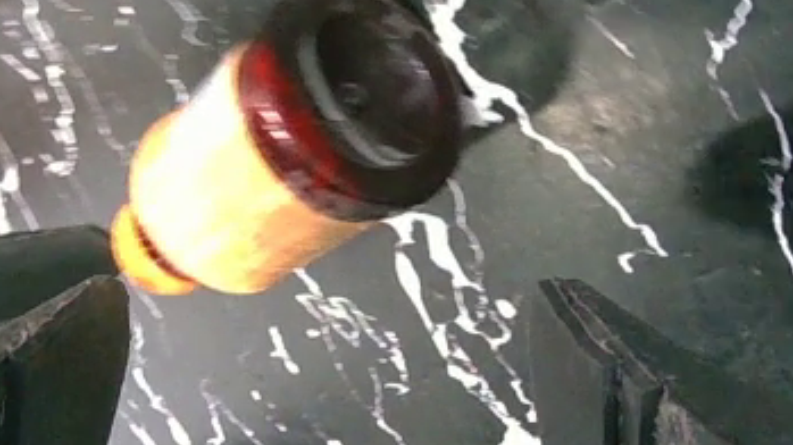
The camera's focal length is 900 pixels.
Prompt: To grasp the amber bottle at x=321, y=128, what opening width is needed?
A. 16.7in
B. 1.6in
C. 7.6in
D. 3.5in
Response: B

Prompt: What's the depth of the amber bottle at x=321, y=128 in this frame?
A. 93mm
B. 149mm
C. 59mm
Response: B

